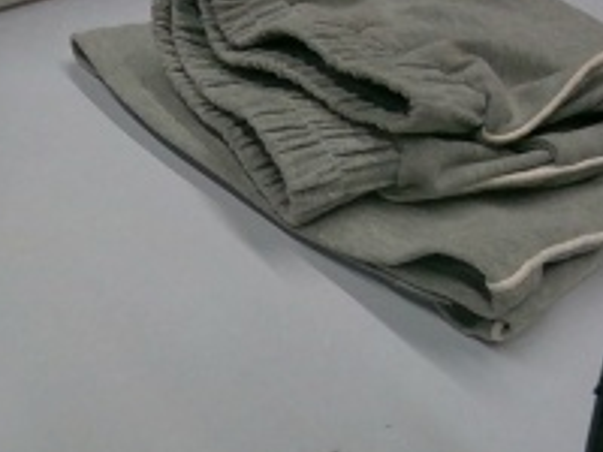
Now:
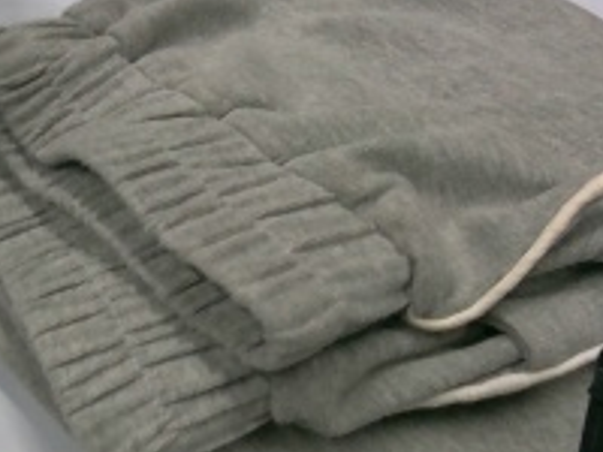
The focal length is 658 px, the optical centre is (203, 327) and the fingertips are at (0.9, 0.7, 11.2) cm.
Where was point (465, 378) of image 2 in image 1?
[519, 167]
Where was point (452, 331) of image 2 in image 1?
[507, 145]
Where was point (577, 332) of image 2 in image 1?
[585, 145]
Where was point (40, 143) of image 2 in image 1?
[239, 34]
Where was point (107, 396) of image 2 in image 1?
[300, 147]
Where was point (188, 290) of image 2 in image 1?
[349, 101]
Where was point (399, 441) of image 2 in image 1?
[472, 211]
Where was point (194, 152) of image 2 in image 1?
[349, 37]
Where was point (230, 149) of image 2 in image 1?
[369, 43]
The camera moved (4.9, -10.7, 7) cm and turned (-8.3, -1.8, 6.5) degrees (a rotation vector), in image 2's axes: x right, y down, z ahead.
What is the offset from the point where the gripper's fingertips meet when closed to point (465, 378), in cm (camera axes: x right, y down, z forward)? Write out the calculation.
In image 1: (519, 167)
Lens distortion: small
With the camera's turn undone = (519, 167) rotated by (8.3, 1.8, -6.5) degrees = (535, 19)
Disparity in y = 19 - 378 = -359 px
Pixels from centre = 19 - 327 = -308 px
Depth = (focal length * move down - pixels from centre * move ahead) / disparity = (658 * (-10.7) - (-308) * 7) / (-359) = (-7040.6 - (-2156)) / (-359) = -4884.6 / (-359) = 13.6 cm
Right of the camera = (x - centre x) * depth / focal length = (465 - 203) * 13.6 / 658 = 5.4 cm
Down from the camera = (y - centre y) * depth / focal length = (378 - 327) * 13.6 / 658 = 1.1 cm
Offset = (right, down, depth) - fingertips = (5.4, 1.1, 13.6) - (0.9, 0.7, 11.2) = (4.5, 0.4, 2.4) cm
Between the fingers? no
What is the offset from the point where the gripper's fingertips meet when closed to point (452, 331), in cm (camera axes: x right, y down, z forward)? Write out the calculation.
In image 1: (507, 145)
Lens distortion: small
With the camera's turn undone = (507, 145) rotated by (8.3, 1.8, -6.5) degrees = (521, -4)
Disparity in y = -4 - 331 = -335 px
Pixels from centre = -4 - 327 = -331 px
Depth = (focal length * move down - pixels from centre * move ahead) / disparity = (658 * (-10.7) - (-331) * 7) / (-335) = (-7040.6 - (-2317)) / (-335) = -4723.6 / (-335) = 14.1 cm
Right of the camera = (x - centre x) * depth / focal length = (452 - 203) * 14.1 / 658 = 5.3 cm
Down from the camera = (y - centre y) * depth / focal length = (331 - 327) * 14.1 / 658 = 0.1 cm
Offset = (right, down, depth) - fingertips = (5.3, 0.1, 14.1) - (0.9, 0.7, 11.2) = (4.4, -0.6, 2.9) cm
Between the fingers? no
